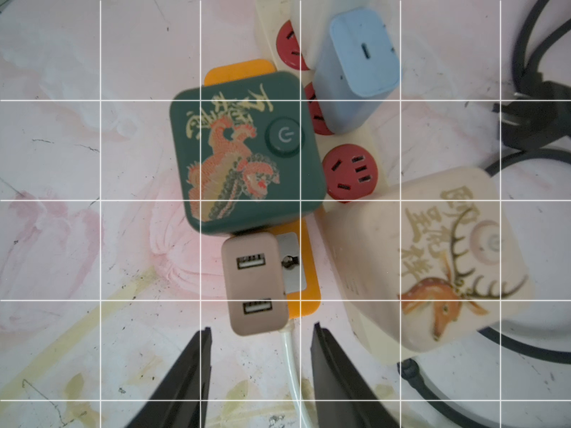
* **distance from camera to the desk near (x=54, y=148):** 17.0 cm
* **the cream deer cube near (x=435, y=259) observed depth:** 9.6 cm
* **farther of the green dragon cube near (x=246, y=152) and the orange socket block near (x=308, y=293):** The orange socket block
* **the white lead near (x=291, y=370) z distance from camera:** 17.4 cm
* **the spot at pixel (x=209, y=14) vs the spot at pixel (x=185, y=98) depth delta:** 10.3 cm
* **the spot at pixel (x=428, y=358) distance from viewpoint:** 18.5 cm
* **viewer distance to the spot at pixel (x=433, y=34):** 20.8 cm
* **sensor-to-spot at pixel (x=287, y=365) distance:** 17.4 cm
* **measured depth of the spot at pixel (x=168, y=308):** 16.9 cm
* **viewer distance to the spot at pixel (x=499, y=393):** 18.9 cm
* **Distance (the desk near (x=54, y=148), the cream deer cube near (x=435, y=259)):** 25.6 cm
